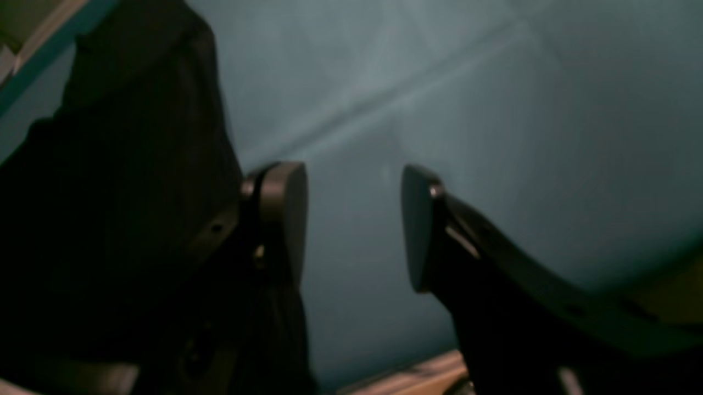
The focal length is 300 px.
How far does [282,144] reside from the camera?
268 mm

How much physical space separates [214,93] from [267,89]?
6.6 cm

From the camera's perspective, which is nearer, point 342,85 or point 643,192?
point 643,192

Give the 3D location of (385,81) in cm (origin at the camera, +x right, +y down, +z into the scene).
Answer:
(2.8, -9.9, 25.6)

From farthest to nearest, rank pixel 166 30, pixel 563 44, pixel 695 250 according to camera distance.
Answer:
pixel 166 30, pixel 563 44, pixel 695 250

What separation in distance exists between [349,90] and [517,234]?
6.91 inches

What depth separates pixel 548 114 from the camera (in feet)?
0.662

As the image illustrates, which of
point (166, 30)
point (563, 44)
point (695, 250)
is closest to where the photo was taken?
point (695, 250)

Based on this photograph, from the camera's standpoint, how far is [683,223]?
15.9 centimetres

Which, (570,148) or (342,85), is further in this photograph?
(342,85)

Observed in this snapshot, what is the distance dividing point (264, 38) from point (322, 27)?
0.226ft

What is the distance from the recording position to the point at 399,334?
192 mm

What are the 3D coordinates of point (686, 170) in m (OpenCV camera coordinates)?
(0.187, -0.016, 0.166)

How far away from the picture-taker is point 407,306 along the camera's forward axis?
7.75 inches

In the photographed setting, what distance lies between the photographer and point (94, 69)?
1.368ft

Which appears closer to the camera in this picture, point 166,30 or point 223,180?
point 223,180

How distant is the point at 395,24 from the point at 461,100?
0.334 ft

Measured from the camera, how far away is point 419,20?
26.3 centimetres

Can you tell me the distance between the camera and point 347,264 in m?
0.218

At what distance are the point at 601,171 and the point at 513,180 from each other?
0.157 feet

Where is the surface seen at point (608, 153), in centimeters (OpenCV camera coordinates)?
(15.6, -2.7, 18.2)

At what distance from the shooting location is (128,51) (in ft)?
1.329

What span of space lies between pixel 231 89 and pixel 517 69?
26.3cm
